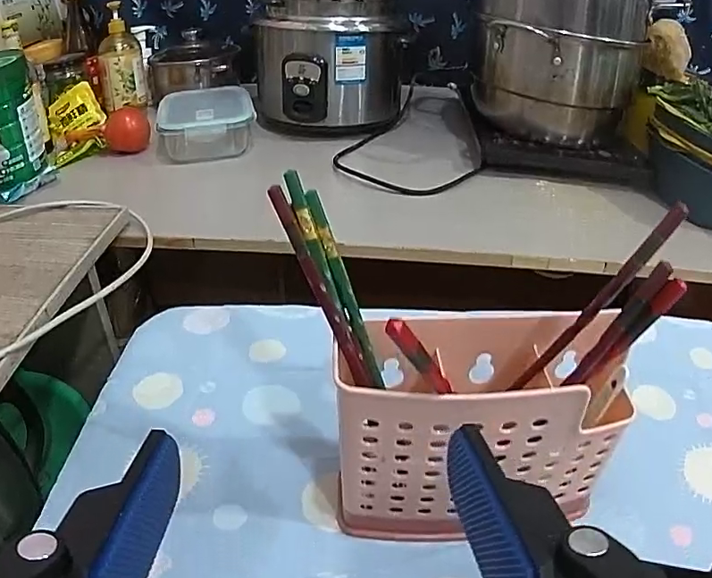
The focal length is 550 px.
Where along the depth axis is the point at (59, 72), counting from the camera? About 31.5 inches
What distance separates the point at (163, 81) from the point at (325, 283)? About 32.6 inches
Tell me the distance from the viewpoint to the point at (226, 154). About 30.7 inches
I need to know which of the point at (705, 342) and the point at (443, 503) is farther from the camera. The point at (705, 342)
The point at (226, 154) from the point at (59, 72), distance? About 14.4 inches
